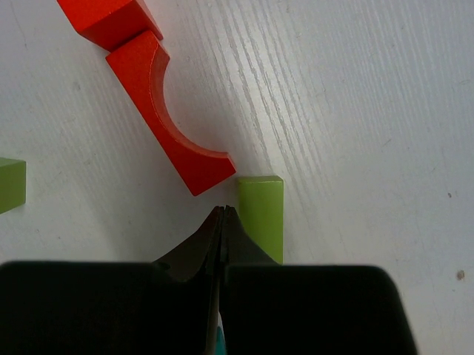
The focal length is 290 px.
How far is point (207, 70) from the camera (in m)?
0.154
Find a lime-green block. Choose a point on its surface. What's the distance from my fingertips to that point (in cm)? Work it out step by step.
Where the fingertips would meet: at (224, 214), depth ≈ 14.9 cm
Lime-green block: at (12, 169), depth ≈ 15.0 cm
Forward = object depth − fingertip depth = 15.0 − 14.9 = 0.1 cm
Right of the fingertips ≈ -11.2 cm
Down from the fingertips ≈ -2.3 cm
Distance = √(forward² + right² + down²) = √(0.1² + (-11.2)² + (-2.3)²) = 11.4 cm
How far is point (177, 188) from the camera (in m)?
0.167
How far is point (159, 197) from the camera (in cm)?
16.7
